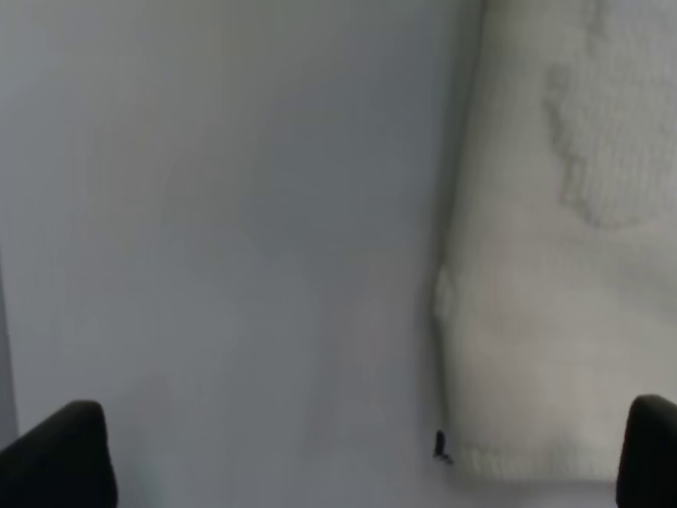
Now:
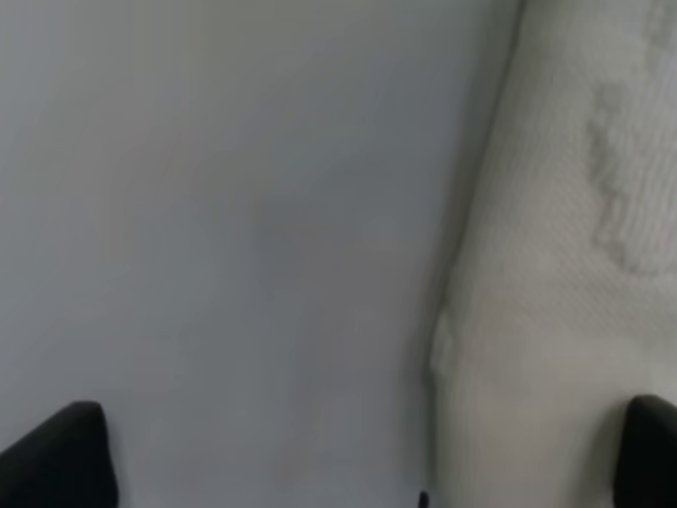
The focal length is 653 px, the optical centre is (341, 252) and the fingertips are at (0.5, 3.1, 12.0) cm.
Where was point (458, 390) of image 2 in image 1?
[460, 334]
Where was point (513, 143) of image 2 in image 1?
[488, 119]
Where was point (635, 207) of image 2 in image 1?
[592, 169]
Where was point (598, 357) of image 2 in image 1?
[576, 303]
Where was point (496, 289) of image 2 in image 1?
[484, 245]
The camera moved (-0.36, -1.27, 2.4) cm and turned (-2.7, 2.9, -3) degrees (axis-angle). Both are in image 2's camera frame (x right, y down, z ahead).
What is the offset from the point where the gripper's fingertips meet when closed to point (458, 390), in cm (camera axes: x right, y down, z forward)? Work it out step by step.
Same point in image 1: (460, 334)
Lens distortion: small
Without the rotation = (460, 334) rotated by (2.7, -2.9, 3) degrees = (422, 308)
Parallax in y = 308 - 390 = -82 px
Pixels from centre = 308 - 252 = 56 px
Depth = (focal length * move down - pixels from centre * move ahead) / parallax = (653 * (-1.27) - 56 * 2.4) / (-82) = (-829.31 - 134.4) / (-82) = -963.71 / (-82) = 11.8 cm
Right of the camera = (x - centre x) * depth / focal length = (458 - 341) * 11.8 / 653 = 2.1 cm
Down from the camera = (y - centre y) * depth / focal length = (390 - 252) * 11.8 / 653 = 2.5 cm
From the fingertips = (right, down, depth) - fingertips = (2.1, 2.5, 11.8) - (0.5, 3.1, 12.0) = (1.6, -0.6, -0.2) cm
Is that point where the fingertips would close? yes
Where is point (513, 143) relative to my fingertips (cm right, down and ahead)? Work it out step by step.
Same point in image 1: (488, 119)
Lens distortion: small
Without the rotation = (488, 119) rotated by (2.7, -2.9, 3) degrees = (463, 95)
Parallax in x = 463 - 513 = -50 px
Pixels from centre = 463 - 341 = 122 px
Depth = (focal length * move right - pixels from centre * move ahead) / parallax = (653 * (-0.36) - 122 * 2.4) / (-50) = (-235.08 - 292.8) / (-50) = -527.88 / (-50) = 10.6 cm
Right of the camera = (x - centre x) * depth / focal length = (513 - 341) * 10.6 / 653 = 2.8 cm
Down from the camera = (y - centre y) * depth / focal length = (143 - 252) * 10.6 / 653 = -1.8 cm
From the fingertips = (right, down, depth) - fingertips = (2.8, -1.8, 10.6) - (0.5, 3.1, 12.0) = (2.3, -4.9, -1.4) cm
Is that point where the fingertips would close? no
